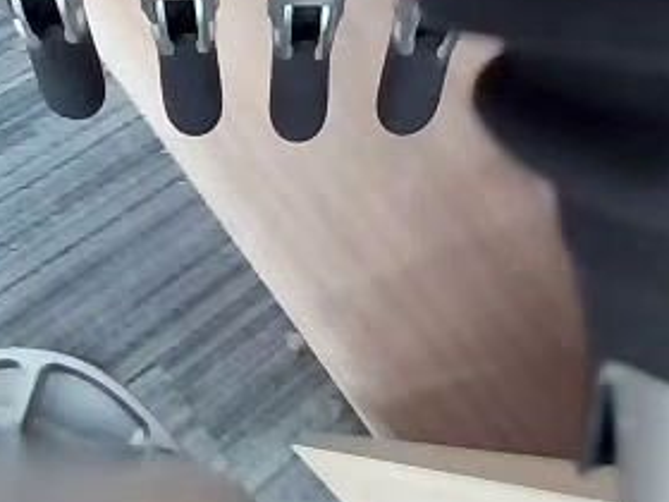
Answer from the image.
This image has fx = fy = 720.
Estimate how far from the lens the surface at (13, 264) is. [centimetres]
Approximately 55.7 centimetres
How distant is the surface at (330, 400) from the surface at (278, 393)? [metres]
Approximately 0.048 metres
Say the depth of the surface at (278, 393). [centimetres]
Approximately 61.6 centimetres
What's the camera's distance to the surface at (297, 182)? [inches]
Approximately 23.0 inches
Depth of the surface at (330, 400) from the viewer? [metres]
Approximately 0.630 metres
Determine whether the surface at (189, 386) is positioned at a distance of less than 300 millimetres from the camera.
No
